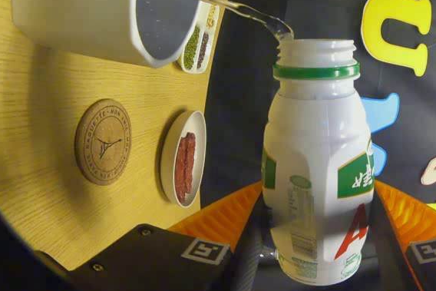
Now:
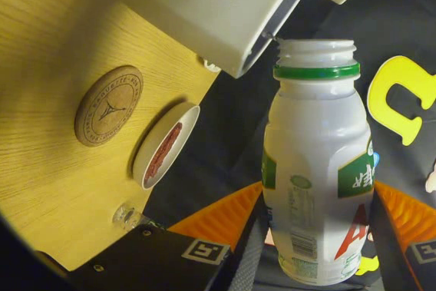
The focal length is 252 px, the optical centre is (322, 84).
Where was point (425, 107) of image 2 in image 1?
[424, 32]
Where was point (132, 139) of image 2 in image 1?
[148, 165]
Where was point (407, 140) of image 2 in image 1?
[419, 71]
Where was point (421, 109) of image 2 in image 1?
[421, 35]
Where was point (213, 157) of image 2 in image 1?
[244, 150]
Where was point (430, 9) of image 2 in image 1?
out of view
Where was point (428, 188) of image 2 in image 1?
out of view
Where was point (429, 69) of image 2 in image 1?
out of view
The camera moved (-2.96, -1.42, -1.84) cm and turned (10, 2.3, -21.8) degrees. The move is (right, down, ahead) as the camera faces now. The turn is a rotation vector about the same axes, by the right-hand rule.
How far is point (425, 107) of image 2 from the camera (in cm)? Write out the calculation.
Match in image 1: (424, 32)
Lens distortion: too large to triangulate
Depth by eye ≈ 103.5 cm
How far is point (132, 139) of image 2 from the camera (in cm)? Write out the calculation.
Match in image 1: (148, 165)
Lens distortion: too large to triangulate
Depth by eye ≈ 24.4 cm
